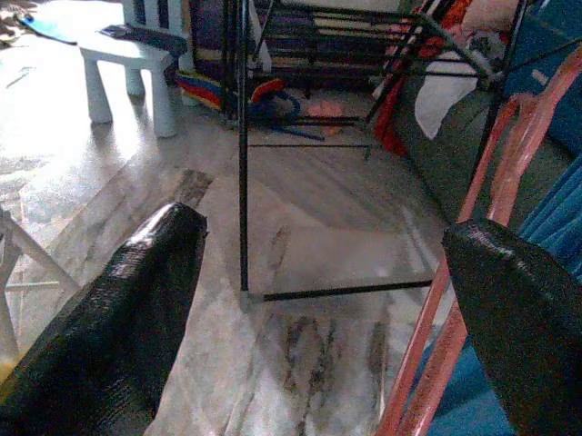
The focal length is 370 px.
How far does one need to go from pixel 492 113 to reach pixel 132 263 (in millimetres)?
913

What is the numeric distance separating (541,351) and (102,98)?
141.8 centimetres

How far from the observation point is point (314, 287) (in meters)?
0.977

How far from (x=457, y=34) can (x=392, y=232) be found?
2.055 ft

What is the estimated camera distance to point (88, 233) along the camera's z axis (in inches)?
38.44

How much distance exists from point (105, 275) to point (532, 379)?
3.11 inches

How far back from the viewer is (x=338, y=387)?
2.685 feet

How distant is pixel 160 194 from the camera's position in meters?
1.104

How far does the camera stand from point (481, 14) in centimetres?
105.4

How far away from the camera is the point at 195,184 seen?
115.5 cm

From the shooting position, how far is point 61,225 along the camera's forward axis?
0.982m

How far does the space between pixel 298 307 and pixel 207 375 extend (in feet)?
0.874

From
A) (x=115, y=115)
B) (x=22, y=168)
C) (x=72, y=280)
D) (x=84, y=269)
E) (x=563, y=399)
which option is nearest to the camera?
(x=563, y=399)

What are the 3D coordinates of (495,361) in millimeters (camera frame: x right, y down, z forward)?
(44, 32, 79)

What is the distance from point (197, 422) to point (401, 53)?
3.787 ft

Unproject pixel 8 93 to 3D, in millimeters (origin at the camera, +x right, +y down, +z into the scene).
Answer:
(-1035, -443, 1338)

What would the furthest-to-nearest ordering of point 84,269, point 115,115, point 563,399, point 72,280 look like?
1. point 115,115
2. point 84,269
3. point 72,280
4. point 563,399

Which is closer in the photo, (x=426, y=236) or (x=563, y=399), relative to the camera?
(x=563, y=399)

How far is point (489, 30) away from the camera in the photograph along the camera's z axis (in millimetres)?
1057

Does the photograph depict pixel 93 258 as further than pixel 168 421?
Yes

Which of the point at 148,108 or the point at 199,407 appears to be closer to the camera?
the point at 199,407

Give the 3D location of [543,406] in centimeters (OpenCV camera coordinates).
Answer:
(4.4, 3.4, 6.5)

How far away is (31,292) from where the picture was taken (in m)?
0.852
